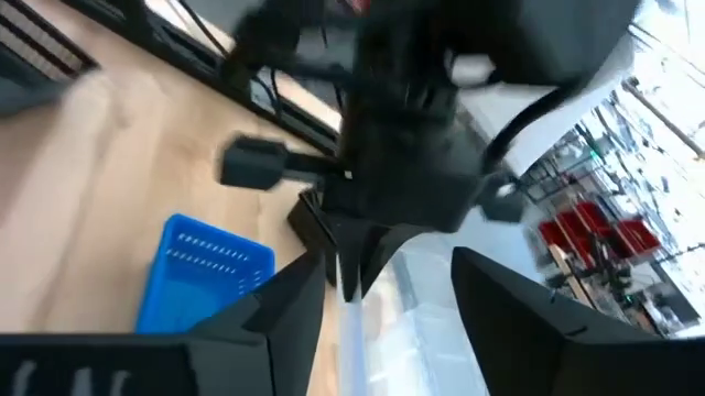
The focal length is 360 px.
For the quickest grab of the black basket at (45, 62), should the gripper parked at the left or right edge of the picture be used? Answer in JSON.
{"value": "left"}

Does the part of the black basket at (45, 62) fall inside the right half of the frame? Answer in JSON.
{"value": "no"}

